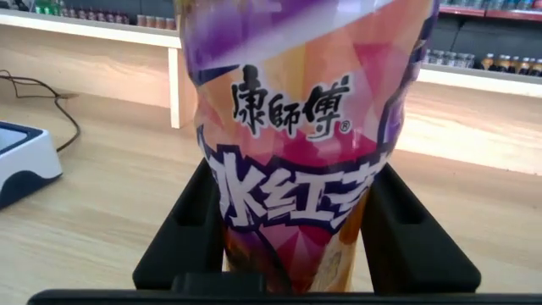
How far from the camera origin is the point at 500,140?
1.607 ft

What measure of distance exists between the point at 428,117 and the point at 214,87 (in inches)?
21.32

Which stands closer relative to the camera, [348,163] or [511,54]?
[348,163]

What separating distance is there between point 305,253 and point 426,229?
0.04 m

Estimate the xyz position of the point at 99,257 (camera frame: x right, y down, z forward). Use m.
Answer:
(-0.169, 0.106, 0.274)

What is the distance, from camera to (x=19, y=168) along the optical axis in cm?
31.8

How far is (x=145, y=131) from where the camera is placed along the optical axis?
1.759 feet

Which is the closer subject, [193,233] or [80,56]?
[193,233]

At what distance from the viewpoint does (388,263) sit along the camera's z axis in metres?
0.08

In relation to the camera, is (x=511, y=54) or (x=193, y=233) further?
(x=511, y=54)

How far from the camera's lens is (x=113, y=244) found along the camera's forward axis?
291mm

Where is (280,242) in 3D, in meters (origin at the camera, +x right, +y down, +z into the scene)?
(0.004, 0.026, 0.080)

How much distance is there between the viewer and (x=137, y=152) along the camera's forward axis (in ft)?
1.53

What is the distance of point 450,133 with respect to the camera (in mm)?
508

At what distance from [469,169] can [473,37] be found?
170.3cm

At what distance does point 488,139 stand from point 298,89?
591 millimetres

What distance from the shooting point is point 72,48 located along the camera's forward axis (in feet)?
2.13

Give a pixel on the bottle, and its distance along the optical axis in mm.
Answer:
(295,110), 60 mm
